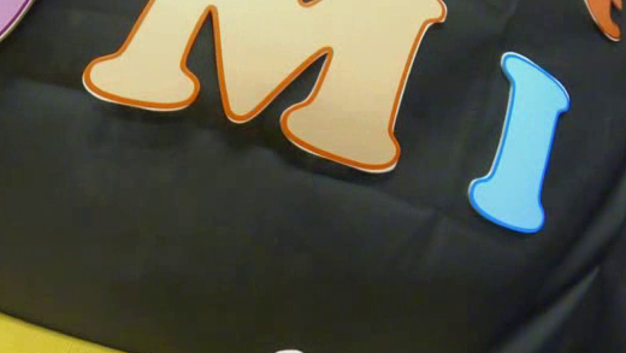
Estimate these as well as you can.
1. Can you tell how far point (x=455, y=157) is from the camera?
441mm.
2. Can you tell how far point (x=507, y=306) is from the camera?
495mm.
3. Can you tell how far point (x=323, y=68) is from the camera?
386mm.
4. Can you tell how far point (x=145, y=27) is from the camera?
328mm.
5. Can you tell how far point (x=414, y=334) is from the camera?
463mm.
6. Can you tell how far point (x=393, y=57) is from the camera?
403mm.
